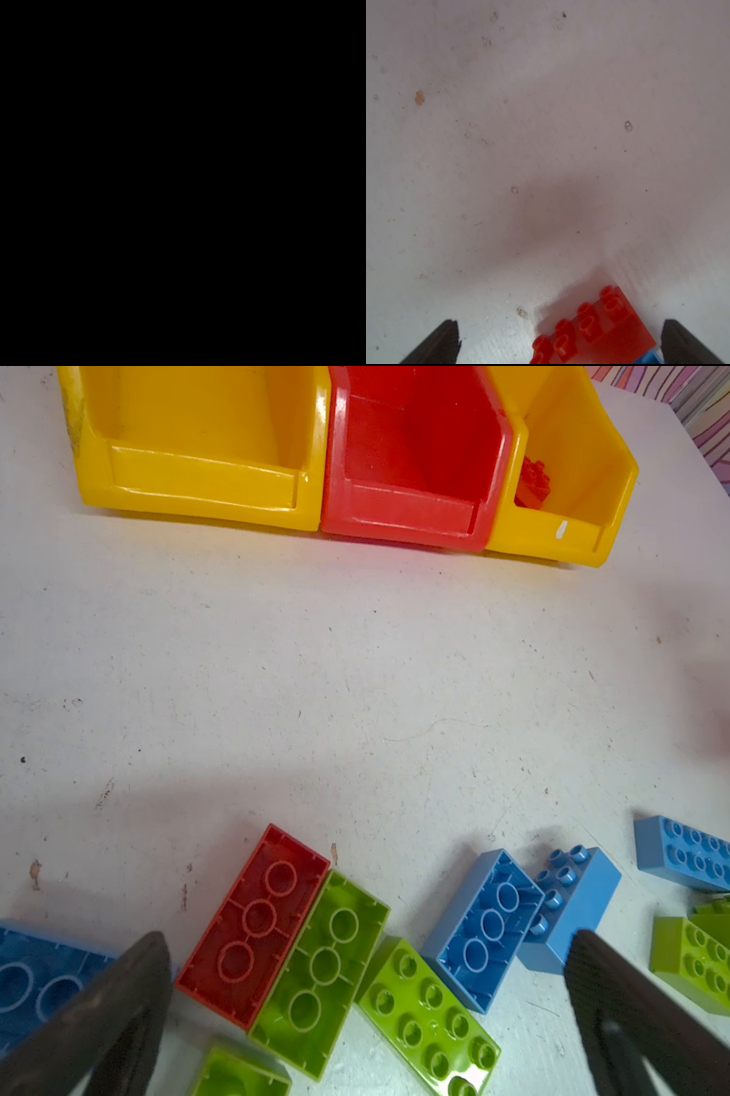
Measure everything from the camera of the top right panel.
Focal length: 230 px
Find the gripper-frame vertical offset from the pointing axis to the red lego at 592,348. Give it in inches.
down: 1.0 inches
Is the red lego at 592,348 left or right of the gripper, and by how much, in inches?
right: 0.7 inches
